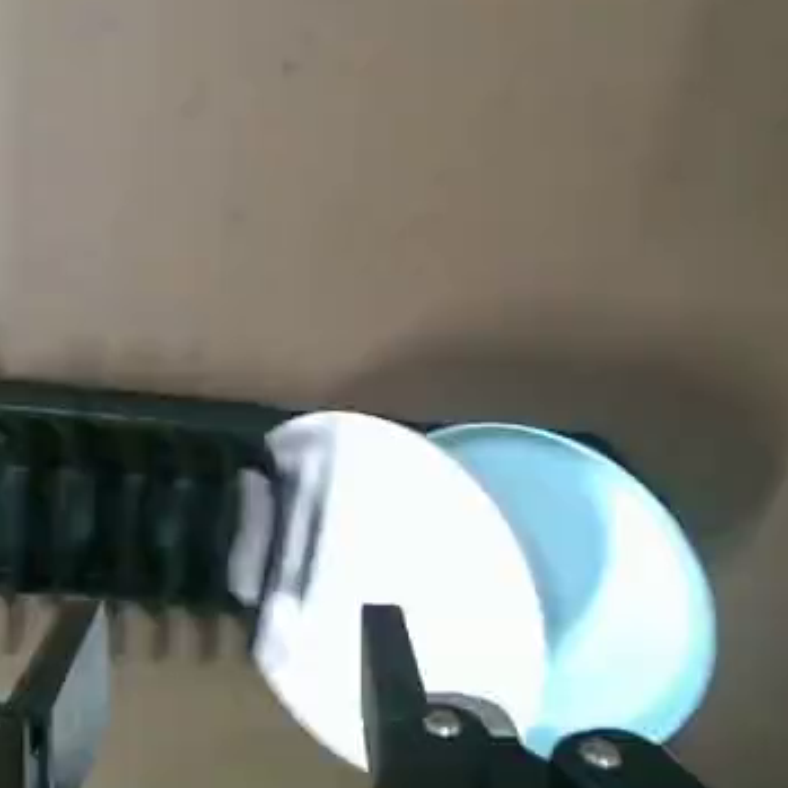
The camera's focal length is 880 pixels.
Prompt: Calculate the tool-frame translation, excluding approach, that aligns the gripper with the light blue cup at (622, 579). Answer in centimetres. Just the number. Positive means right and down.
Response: 17.5, 9.9

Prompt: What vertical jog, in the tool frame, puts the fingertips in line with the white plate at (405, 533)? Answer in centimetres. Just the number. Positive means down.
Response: 7.8

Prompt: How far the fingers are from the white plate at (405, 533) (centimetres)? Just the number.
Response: 29.2

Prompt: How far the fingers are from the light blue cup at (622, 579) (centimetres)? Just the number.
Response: 33.5

